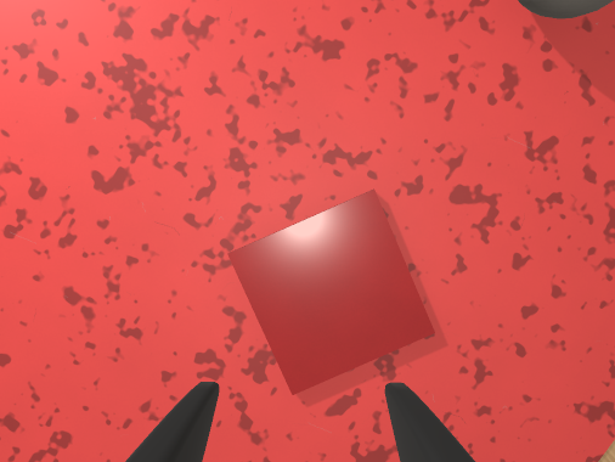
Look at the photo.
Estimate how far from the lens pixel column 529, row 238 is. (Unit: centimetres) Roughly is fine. 19 centimeters
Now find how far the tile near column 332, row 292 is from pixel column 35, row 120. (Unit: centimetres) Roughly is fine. 15 centimeters
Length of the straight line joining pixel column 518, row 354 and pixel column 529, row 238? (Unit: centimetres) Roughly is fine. 6 centimeters
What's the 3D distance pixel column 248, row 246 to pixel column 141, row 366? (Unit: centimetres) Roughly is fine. 8 centimeters
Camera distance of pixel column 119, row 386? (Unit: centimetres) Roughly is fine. 19 centimeters
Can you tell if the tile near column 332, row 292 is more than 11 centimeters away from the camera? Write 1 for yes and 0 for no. 1
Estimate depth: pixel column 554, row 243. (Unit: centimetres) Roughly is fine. 19 centimeters
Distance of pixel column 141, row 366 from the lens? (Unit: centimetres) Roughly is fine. 19 centimeters
